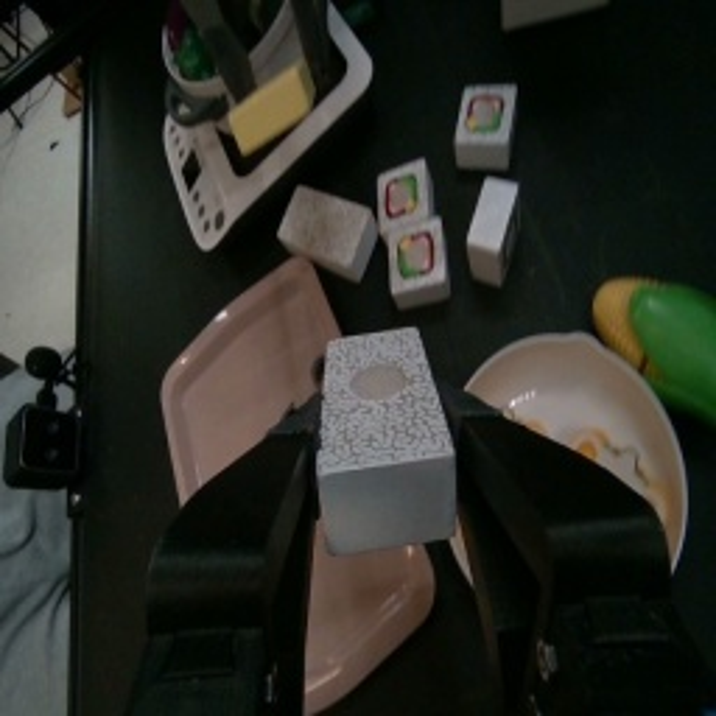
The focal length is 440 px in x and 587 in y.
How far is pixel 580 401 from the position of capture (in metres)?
0.24

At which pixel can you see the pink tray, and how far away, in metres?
(230,378), 0.337 metres

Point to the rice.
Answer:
(384, 432)

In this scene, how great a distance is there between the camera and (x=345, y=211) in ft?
1.04

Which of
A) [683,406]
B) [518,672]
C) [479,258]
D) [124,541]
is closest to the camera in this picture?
[518,672]

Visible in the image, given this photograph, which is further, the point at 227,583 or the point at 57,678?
the point at 57,678

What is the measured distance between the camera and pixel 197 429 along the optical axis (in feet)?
1.09

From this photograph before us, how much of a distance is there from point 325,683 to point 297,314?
187mm

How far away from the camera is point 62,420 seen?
36.1 centimetres

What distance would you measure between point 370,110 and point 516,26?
123 mm

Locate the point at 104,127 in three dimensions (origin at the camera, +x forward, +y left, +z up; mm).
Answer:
(515, 303, 203)

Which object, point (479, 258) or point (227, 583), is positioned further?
point (479, 258)

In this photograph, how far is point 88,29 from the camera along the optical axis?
1.941ft

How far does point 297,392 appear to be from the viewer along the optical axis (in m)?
0.31

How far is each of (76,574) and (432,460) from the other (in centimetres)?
34.7

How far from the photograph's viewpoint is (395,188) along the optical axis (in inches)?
12.53

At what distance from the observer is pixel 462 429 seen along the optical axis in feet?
0.37

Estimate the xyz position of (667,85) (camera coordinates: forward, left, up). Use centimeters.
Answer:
(28.9, -20.4, 13.5)

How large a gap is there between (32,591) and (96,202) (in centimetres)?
32.0
